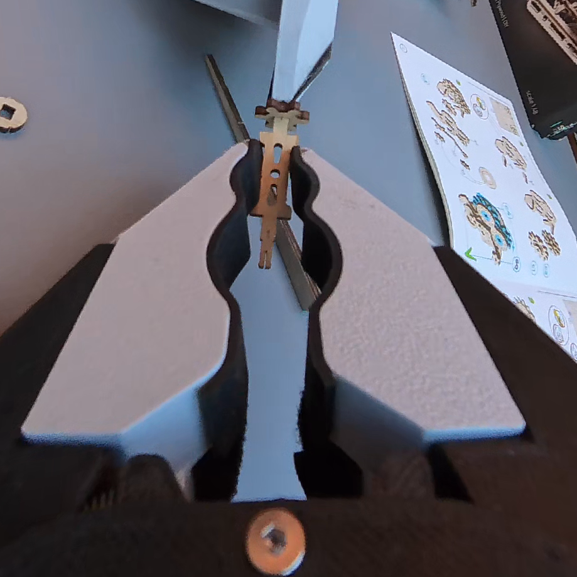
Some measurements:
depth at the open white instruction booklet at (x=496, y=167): 309 millimetres
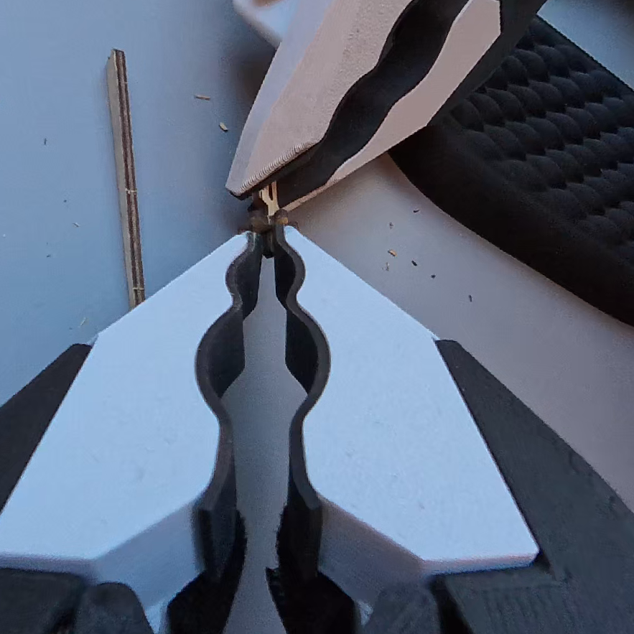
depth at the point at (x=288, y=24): 156 millimetres
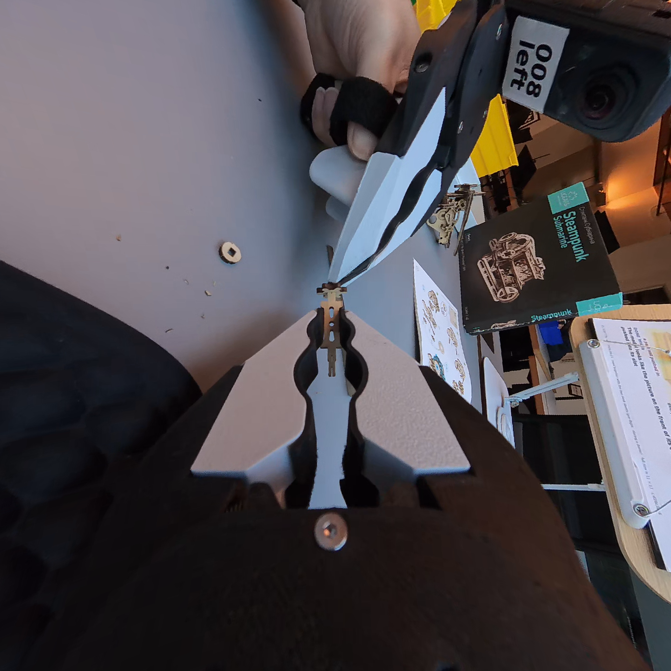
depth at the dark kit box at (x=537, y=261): 387 millimetres
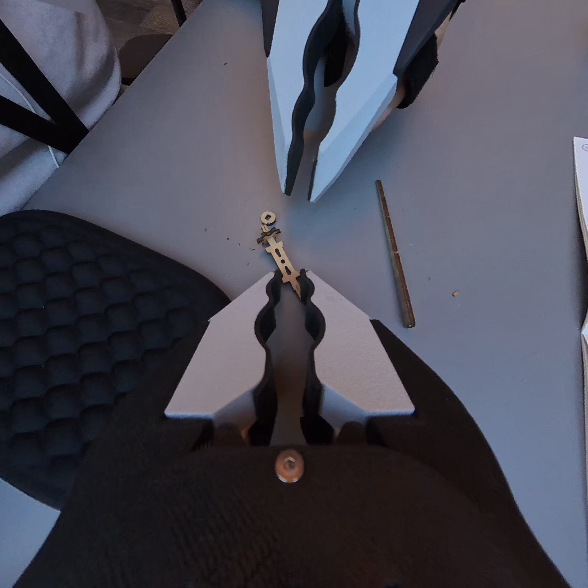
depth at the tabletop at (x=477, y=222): 165 millimetres
